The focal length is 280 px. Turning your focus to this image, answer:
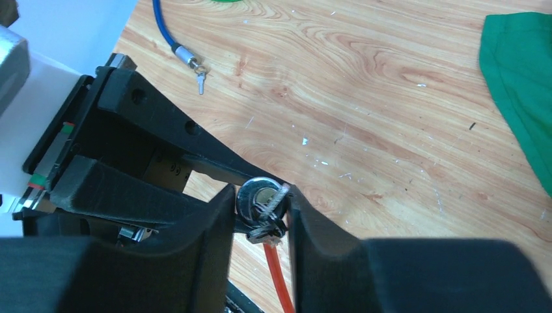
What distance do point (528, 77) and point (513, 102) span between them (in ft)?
0.090

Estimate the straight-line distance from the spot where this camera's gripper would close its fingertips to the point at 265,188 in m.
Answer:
0.018

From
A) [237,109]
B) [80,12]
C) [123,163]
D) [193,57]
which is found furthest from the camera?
[80,12]

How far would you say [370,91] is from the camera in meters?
0.364

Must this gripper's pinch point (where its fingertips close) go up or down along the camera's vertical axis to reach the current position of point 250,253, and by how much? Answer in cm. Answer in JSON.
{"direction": "down", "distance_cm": 11.8}

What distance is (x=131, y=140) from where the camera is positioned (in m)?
0.145

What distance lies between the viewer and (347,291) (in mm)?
49

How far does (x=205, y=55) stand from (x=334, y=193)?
0.323 m

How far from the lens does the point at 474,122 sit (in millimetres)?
313

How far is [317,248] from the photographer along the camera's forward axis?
0.221 feet

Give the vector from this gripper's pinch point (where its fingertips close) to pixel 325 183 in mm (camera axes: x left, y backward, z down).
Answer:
(-75, -218, 18)

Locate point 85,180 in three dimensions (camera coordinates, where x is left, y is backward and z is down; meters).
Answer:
(0.075, -0.112, 0.010)

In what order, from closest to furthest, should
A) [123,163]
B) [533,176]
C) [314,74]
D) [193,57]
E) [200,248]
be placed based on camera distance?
[200,248]
[123,163]
[533,176]
[314,74]
[193,57]

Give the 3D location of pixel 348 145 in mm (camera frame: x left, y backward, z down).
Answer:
(-98, -364, -12)

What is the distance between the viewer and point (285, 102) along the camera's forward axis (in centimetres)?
41.0

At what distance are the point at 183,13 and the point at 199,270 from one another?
0.556 m

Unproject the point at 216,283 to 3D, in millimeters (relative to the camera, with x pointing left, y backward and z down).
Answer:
(21, -104, 48)

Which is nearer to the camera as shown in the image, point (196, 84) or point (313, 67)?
point (313, 67)

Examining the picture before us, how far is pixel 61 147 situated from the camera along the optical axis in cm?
11.5

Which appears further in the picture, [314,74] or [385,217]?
[314,74]

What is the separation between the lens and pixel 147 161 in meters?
0.160

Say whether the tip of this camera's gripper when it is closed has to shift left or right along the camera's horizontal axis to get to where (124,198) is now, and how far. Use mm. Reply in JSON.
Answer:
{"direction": "left", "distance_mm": 61}

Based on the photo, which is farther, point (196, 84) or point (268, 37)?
point (196, 84)

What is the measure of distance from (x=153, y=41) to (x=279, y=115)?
323mm

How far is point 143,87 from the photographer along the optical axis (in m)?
0.129
